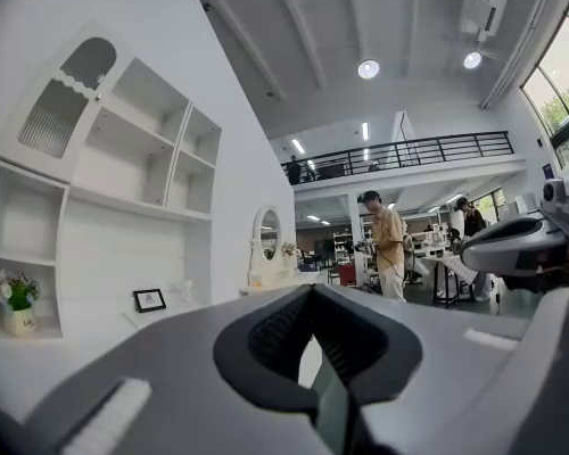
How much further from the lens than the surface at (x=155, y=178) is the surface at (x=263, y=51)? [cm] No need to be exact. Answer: 272
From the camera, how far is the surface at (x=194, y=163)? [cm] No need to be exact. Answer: 92
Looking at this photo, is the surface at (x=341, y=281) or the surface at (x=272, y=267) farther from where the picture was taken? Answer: surface at (x=341, y=281)
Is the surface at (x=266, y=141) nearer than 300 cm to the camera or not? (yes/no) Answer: yes
